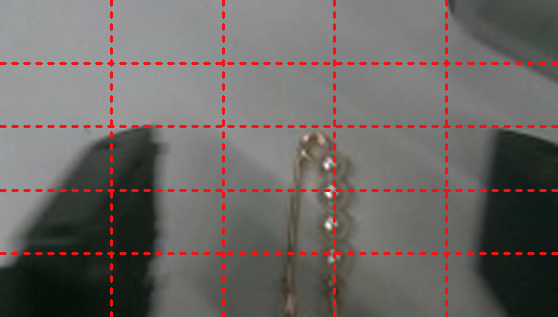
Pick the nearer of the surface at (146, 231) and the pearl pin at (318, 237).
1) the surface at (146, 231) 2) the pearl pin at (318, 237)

1

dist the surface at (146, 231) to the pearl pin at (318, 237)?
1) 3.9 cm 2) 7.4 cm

1

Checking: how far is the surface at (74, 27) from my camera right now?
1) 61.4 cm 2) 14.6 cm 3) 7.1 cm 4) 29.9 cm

2

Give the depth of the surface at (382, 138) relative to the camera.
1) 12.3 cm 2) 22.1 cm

1

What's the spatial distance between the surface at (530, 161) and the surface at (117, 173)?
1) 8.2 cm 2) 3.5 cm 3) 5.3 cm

3

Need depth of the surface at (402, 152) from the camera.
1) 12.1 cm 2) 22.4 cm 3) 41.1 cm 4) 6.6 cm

1

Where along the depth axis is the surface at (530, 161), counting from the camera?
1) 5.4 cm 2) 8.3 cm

2

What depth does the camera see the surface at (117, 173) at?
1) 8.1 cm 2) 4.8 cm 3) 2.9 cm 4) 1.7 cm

1

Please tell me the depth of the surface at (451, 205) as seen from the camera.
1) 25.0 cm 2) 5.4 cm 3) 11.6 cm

3

